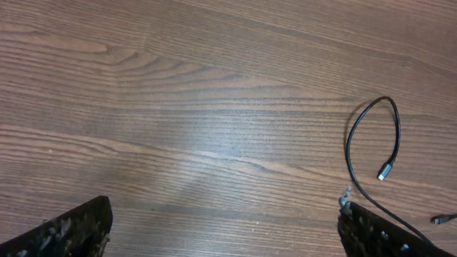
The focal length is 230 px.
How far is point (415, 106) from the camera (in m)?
0.399
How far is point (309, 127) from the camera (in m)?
0.350
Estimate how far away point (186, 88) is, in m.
0.320
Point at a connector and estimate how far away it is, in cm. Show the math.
Location: (386, 168)
Edge pixels: (379, 178), (390, 162)
Apparent size = √((390 - 379)² + (178 - 162)²) = 19 px
Physical size ≈ 3.2 cm
Distance from the camera = focal length · physical size / apparent size = 230 · 3.2 / 19 = 38.7 cm
